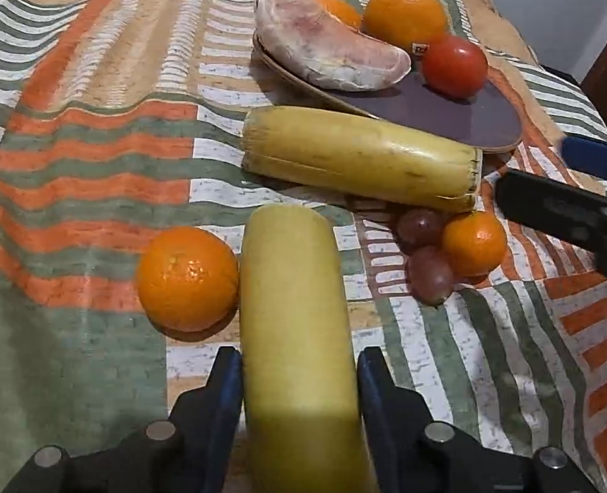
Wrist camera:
How far is the spot at pixel 171,319 from the spot at pixel 462,146 in cm?
Answer: ~13.7 cm.
How far off is the spot at pixel 42,130 from the spot at pixel 451,99 in cm?
Answer: ~26.8 cm.
How far is it from the spot at pixel 477,368 over to the spot at pixel 14,57 in cm?
Answer: ~33.8 cm.
